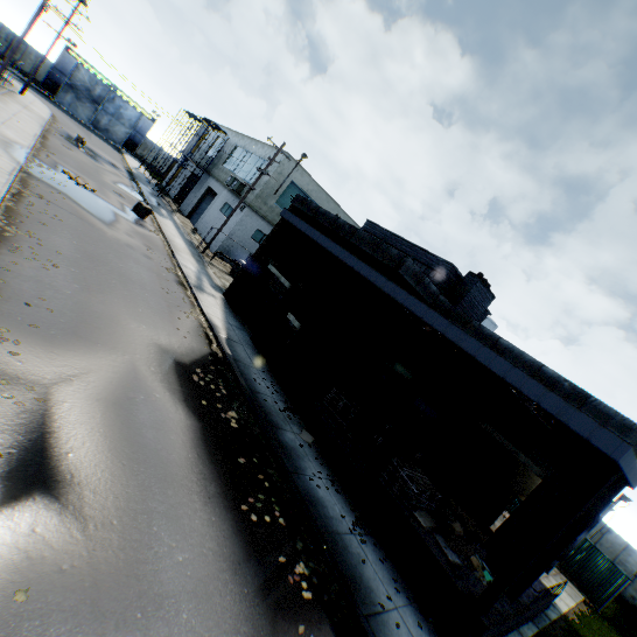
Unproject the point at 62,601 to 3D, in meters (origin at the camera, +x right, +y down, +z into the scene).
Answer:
(-3.10, 3.45, 4.65)

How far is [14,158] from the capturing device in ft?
57.5

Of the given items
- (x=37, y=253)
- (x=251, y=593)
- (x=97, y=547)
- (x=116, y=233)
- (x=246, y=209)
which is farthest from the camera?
(x=246, y=209)

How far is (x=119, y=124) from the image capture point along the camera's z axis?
5245cm

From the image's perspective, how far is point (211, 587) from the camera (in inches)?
239

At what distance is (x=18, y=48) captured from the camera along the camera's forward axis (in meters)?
18.5

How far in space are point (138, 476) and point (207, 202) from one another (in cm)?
3440

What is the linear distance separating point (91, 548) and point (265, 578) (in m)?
3.11

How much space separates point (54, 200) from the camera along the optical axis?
1694 cm

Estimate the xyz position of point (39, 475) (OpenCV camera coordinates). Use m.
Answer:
(-4.21, 2.38, 5.83)

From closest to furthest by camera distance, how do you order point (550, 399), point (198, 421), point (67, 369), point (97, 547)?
point (97, 547), point (550, 399), point (67, 369), point (198, 421)

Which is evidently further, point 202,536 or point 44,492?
point 202,536

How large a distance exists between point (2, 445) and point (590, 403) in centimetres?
1460

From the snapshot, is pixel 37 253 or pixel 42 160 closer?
pixel 37 253

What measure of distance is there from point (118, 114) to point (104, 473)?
5894 centimetres

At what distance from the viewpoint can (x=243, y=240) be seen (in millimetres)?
31277

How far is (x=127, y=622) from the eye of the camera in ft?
16.0

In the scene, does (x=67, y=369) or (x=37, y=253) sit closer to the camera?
(x=67, y=369)

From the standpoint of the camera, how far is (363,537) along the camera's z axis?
9.87 meters

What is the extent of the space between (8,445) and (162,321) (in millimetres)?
7987

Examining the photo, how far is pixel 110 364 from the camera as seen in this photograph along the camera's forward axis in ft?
30.8

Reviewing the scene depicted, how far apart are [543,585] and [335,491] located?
9.22 metres

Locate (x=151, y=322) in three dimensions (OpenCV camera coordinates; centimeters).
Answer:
(-563, 15, 1294)
